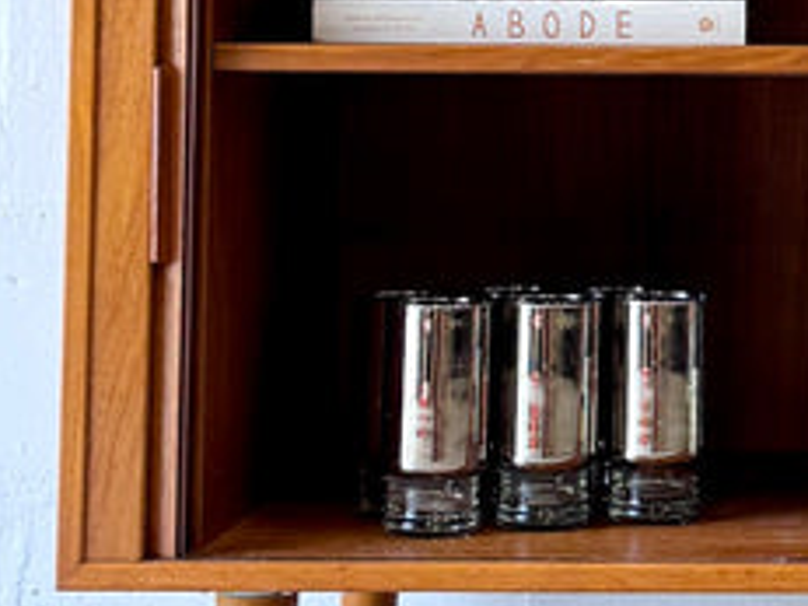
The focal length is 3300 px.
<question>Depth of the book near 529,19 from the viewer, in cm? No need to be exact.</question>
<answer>222 cm</answer>
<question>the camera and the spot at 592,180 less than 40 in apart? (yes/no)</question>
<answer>no</answer>
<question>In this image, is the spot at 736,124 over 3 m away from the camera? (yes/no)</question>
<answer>no</answer>
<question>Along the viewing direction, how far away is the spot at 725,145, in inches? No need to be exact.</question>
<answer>99 in</answer>
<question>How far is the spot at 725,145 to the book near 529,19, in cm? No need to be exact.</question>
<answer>34 cm</answer>
